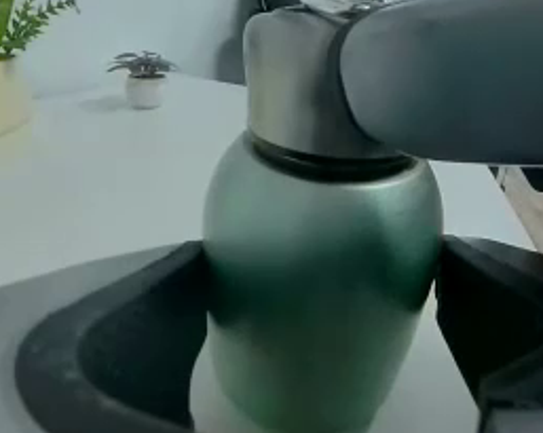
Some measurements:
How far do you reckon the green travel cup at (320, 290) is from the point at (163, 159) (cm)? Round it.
26 centimetres
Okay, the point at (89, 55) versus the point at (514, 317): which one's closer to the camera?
The point at (514, 317)
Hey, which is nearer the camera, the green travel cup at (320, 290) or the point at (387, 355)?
The green travel cup at (320, 290)
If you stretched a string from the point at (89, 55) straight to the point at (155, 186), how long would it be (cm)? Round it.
39 centimetres
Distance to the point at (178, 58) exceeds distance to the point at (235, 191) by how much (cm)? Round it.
60 centimetres
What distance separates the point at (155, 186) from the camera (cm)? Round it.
27 centimetres
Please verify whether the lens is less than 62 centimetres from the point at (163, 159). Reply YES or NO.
YES
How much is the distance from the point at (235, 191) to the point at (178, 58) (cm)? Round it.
74 centimetres
